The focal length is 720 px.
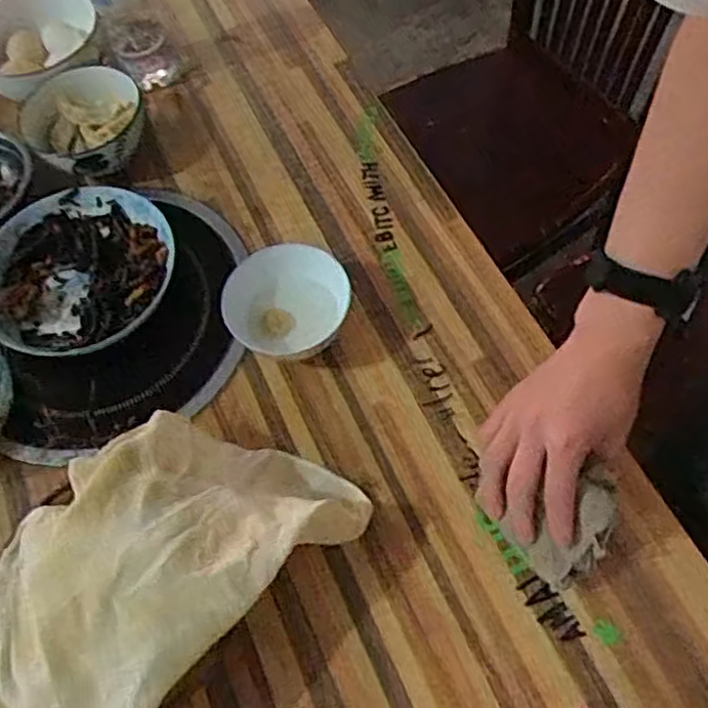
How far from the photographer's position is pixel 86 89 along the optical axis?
0.81 m

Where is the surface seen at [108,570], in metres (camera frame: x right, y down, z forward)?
(-0.165, 0.145, 0.483)

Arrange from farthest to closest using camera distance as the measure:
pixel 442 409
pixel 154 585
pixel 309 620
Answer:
pixel 442 409 → pixel 309 620 → pixel 154 585

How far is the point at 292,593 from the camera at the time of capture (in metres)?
0.56

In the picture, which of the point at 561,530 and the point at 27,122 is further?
the point at 27,122

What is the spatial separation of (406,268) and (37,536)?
40.2 cm

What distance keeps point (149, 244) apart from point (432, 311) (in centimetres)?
29.3

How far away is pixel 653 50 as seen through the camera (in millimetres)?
1165

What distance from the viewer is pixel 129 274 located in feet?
2.35

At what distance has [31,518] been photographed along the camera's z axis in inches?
21.10

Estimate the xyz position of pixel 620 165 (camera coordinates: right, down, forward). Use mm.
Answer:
(453, -321, 1217)

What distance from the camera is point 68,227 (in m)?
0.75

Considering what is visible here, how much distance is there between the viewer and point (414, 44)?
2010mm

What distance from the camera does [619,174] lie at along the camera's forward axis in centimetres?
120.1

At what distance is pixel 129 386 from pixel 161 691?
36.2 centimetres

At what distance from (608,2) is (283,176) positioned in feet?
2.44

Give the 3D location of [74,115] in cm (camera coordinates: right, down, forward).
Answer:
(-31.2, -26.7, 79.9)

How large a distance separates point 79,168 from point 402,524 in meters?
0.50

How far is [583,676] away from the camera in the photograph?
0.53m

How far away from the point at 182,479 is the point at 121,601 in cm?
9.8

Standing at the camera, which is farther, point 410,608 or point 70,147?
point 70,147

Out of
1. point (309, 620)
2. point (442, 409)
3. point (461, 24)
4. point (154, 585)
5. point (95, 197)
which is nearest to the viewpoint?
point (154, 585)

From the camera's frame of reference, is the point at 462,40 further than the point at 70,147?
Yes
